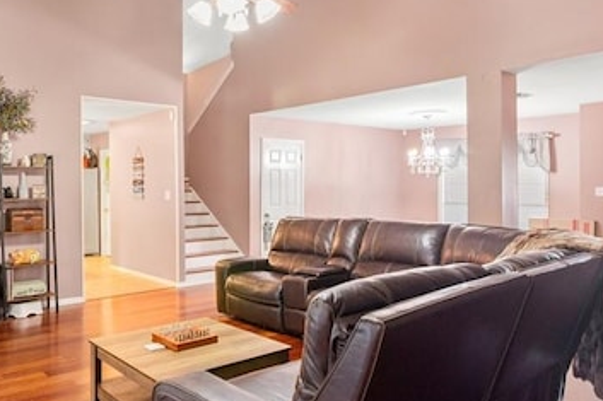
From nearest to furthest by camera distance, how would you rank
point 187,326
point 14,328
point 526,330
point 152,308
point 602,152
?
point 526,330 → point 187,326 → point 14,328 → point 152,308 → point 602,152

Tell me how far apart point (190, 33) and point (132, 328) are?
4.75 meters

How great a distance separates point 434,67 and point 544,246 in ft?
10.3

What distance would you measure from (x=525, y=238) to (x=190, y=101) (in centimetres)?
673

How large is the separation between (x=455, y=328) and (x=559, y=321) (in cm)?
98

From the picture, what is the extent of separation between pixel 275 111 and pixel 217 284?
2968mm

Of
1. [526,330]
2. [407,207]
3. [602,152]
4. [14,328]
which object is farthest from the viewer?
[407,207]

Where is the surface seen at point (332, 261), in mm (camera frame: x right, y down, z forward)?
(247, 537, 5088)

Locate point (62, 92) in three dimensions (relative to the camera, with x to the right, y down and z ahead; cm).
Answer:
(-251, -112, 538)

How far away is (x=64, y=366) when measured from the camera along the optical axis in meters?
3.73

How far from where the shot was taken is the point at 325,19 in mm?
6557

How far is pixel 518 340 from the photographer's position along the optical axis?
2.28 meters

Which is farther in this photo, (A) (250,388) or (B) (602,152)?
(B) (602,152)

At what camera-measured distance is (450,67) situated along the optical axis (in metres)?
5.49

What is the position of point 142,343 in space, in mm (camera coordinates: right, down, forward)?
(-901, 801, 3068)

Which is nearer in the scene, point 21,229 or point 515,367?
point 515,367

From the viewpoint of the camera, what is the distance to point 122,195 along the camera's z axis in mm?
7342

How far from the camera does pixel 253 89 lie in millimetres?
7681

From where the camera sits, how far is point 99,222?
29.7 ft

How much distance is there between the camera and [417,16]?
5.69 metres

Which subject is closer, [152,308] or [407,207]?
[152,308]

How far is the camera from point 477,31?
5.26 m

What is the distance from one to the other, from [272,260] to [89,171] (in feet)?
16.1
